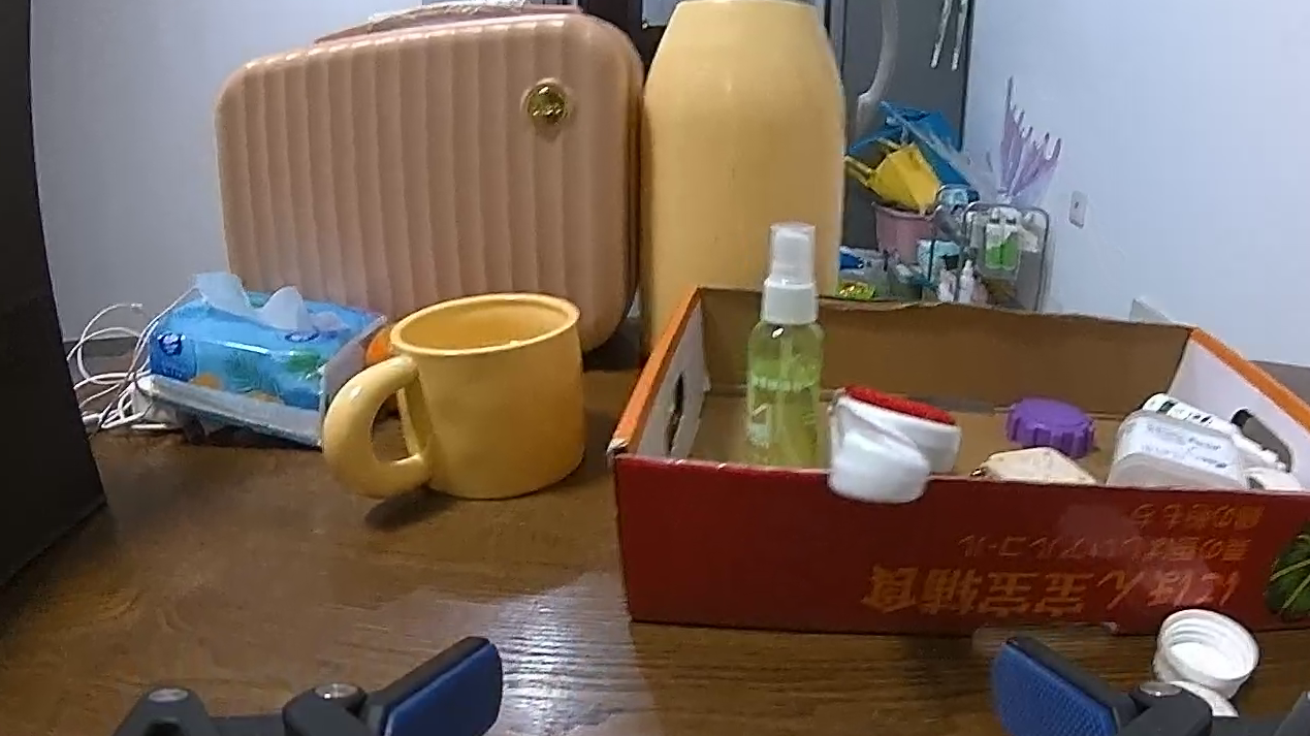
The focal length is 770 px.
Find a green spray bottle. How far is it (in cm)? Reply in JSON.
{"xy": [784, 345], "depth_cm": 32.0}
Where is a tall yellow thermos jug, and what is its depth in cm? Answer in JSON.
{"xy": [743, 94], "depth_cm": 43.6}
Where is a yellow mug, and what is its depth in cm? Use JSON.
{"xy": [485, 374], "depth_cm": 32.7}
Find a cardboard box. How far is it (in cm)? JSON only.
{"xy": [721, 541], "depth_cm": 25.8}
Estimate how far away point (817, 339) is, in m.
0.325
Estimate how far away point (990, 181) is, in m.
2.425
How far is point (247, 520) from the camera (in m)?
0.326
